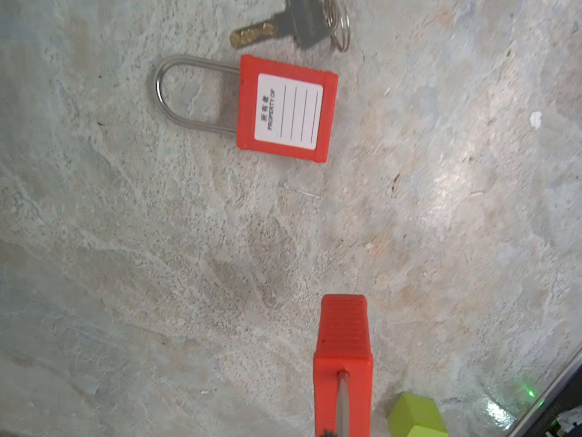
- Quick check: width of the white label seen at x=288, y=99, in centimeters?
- 3.0 centimeters
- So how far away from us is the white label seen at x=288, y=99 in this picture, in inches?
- 6.1 inches
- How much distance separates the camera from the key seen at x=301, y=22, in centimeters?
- 16.0 centimeters
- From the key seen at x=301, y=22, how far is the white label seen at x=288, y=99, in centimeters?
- 3.7 centimeters
